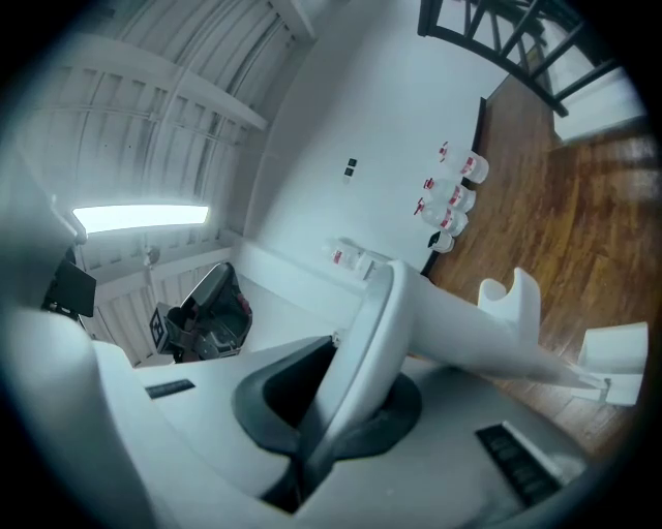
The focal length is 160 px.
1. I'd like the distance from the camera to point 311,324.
Point 311,324 sits 232.7 cm from the camera.
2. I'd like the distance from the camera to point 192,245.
Point 192,245 sits 171.2 cm from the camera.
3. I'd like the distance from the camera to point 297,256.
Point 297,256 sits 209.8 cm from the camera.
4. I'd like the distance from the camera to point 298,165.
Point 298,165 sits 176.8 cm from the camera.
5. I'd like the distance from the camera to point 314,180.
Point 314,180 sits 177.4 cm from the camera.
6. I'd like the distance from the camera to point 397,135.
Point 397,135 sits 139.9 cm from the camera.
